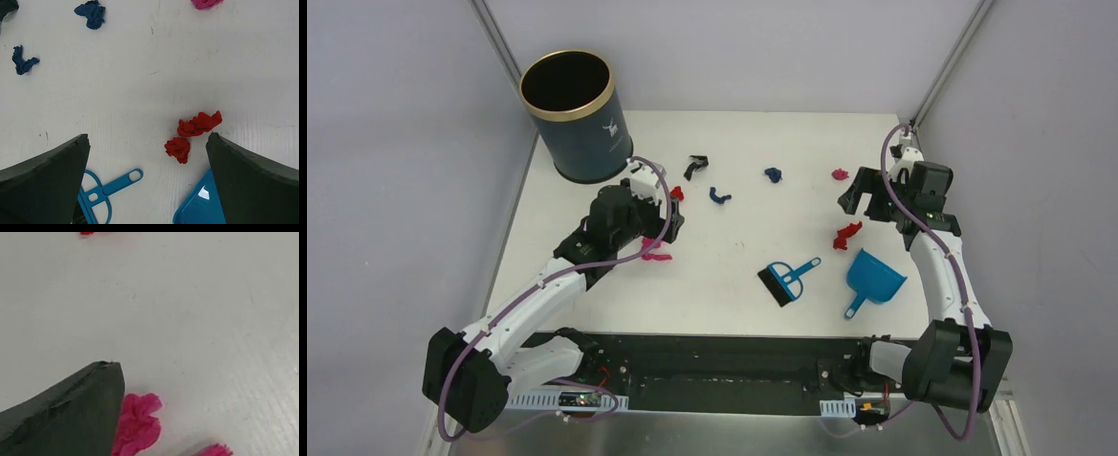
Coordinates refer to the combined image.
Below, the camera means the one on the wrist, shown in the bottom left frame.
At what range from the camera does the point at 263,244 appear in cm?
32.8

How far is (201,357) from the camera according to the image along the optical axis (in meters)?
0.318

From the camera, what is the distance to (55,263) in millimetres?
340

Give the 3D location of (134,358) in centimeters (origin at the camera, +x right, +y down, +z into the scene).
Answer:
(-0.7, 0.9, 32.3)

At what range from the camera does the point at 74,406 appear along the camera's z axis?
0.114 m

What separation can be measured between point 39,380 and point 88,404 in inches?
8.25

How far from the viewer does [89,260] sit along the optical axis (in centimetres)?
33.8

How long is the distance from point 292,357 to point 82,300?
0.477ft

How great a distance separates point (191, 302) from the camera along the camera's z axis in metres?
0.326

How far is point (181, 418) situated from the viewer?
31.2cm

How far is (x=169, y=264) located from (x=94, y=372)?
0.210m

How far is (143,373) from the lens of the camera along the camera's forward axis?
0.320 m

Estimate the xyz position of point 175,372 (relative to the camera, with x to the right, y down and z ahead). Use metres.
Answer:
(0.019, 0.018, 0.318)

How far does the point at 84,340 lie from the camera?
1.076 feet

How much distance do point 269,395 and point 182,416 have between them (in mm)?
58

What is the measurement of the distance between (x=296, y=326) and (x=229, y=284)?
0.054 metres

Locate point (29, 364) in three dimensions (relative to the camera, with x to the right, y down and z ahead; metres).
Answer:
(-0.073, 0.012, 0.329)
